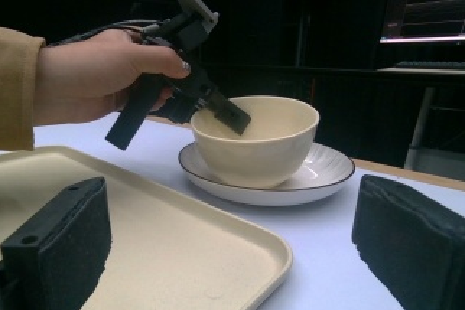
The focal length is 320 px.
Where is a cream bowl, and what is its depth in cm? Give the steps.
Location: (253, 159)
Edge pixels: (195, 142), (312, 142)
Apparent size = 312 - 195 = 117 px
Actual size ≈ 11.0 cm
Depth = focal length · actual size / apparent size = 320 · 11.0 / 117 = 30.1 cm
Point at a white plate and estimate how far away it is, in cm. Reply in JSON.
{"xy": [327, 169], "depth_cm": 34.3}
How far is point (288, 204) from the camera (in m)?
0.263
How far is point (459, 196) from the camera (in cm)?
31.4
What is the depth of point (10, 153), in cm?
39.8
